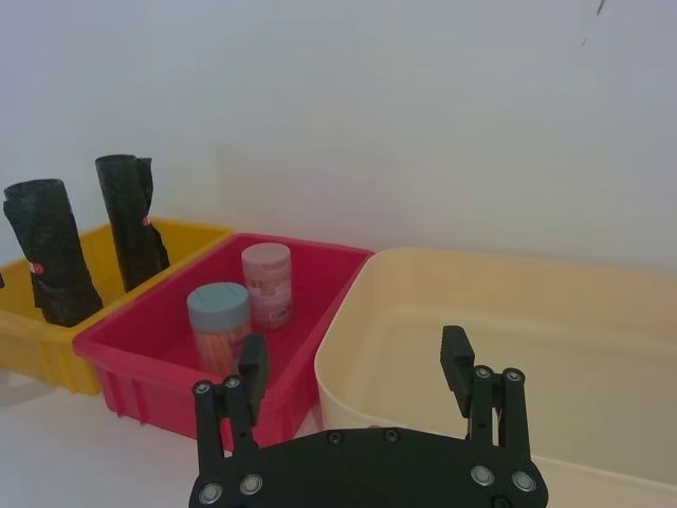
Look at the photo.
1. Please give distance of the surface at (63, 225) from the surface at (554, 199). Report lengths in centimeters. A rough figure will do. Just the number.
47
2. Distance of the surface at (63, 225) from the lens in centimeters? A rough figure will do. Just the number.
36
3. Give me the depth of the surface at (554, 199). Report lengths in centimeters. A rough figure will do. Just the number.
43
